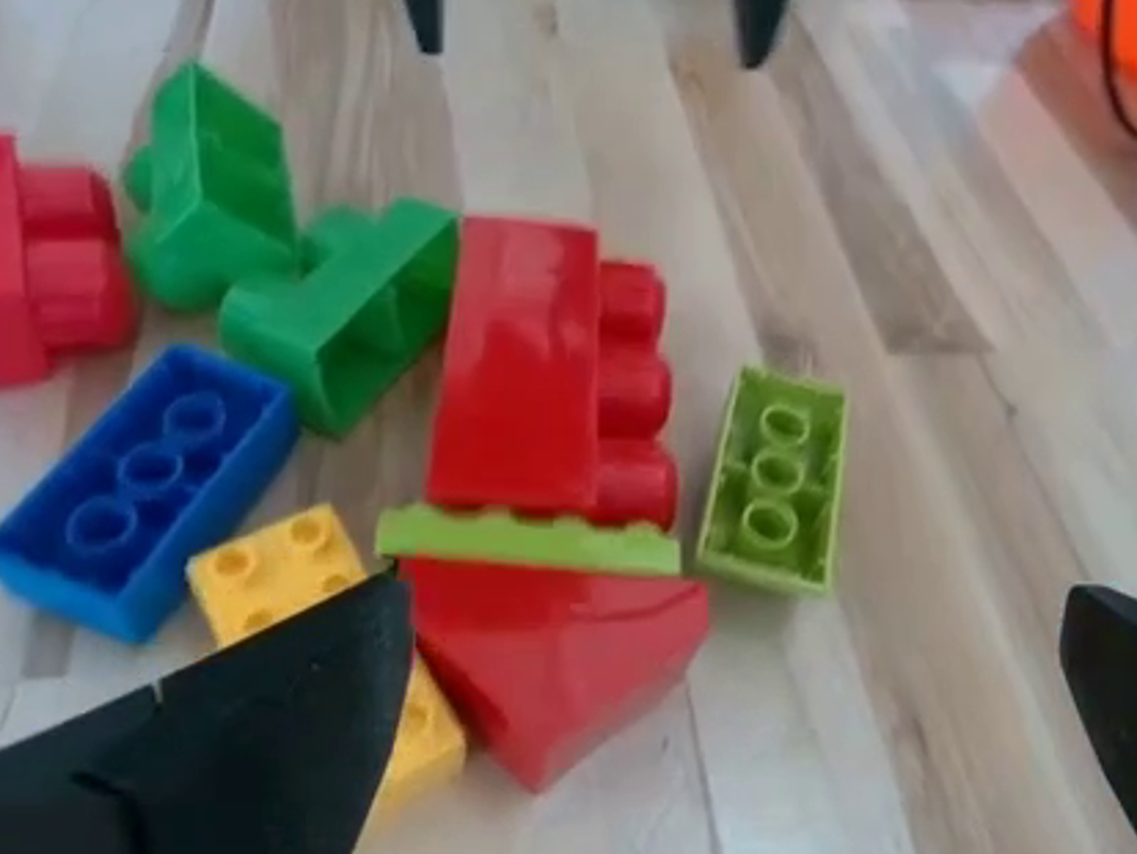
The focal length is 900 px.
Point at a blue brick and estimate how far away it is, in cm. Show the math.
Position in the image: (147, 497)
Edges: (47, 609), (268, 378)
Apparent size = sqrt((268 - 47)**2 + (609 - 378)**2) = 320 px
True size ~ 6.7 cm
Depth = focal length * true size / apparent size = 900 * 6.7 / 320 = 18.8 cm
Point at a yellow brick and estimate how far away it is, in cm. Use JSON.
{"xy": [287, 566], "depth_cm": 18.8}
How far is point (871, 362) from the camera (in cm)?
28.6
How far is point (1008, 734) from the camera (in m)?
0.22
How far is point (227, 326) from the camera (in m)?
0.22
